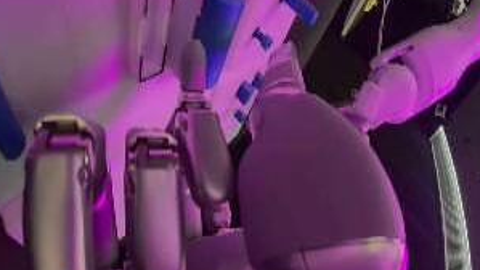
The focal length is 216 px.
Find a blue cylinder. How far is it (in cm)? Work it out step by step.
Position in the image: (217, 29)
Endpoints: (194, 24), (232, 36)
Span in pixels = sqrt((232 - 194)^2 + (36 - 24)^2) = 40 px
Actual span: about 2.5 cm
Depth = focal length * actual span / span in pixels = 216 * 2.5 / 40 = 13.5 cm
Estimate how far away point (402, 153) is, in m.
1.675
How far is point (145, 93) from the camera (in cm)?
15.5
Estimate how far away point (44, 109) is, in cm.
8.9
